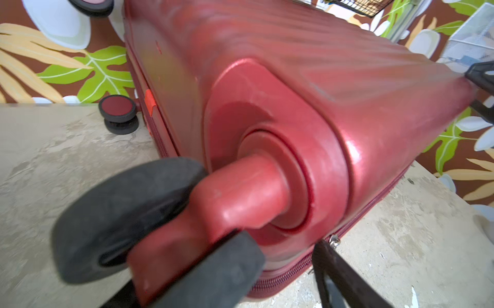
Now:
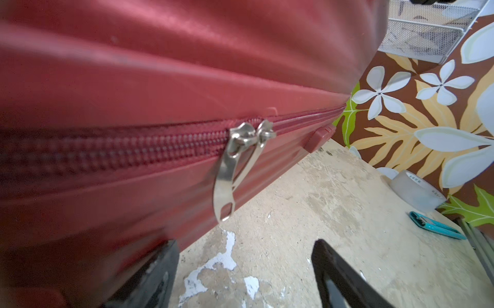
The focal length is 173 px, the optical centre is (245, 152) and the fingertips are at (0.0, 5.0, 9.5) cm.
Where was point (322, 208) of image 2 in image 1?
[389, 232]
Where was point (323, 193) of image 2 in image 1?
[393, 220]
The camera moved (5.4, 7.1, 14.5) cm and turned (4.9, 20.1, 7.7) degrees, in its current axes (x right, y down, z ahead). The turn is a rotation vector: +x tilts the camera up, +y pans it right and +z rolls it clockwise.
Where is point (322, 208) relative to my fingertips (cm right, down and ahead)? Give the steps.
Same point in image 1: (389, 232)
Lens distortion: small, but non-square pixels can throw off triangulation
Estimated depth ≈ 27.2 cm
Right of the camera ≈ 12.1 cm
Down from the camera ≈ 8.2 cm
From the fingertips = (right, down, depth) - fingertips = (12.1, 8.2, 27.2) - (0.0, 5.0, 9.5) = (12.1, 3.2, 17.7) cm
Would the fingertips close on that exact spot? no
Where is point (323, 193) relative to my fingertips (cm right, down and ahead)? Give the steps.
Same point in image 1: (393, 220)
Lens distortion: small, but non-square pixels can throw off triangulation
Estimated depth ≈ 30.4 cm
Right of the camera ≈ 13.6 cm
Down from the camera ≈ 6.8 cm
From the fingertips = (right, down, depth) - fingertips = (13.6, 6.8, 30.4) - (0.0, 5.0, 9.5) = (13.6, 1.8, 20.9) cm
Would the fingertips close on that exact spot? no
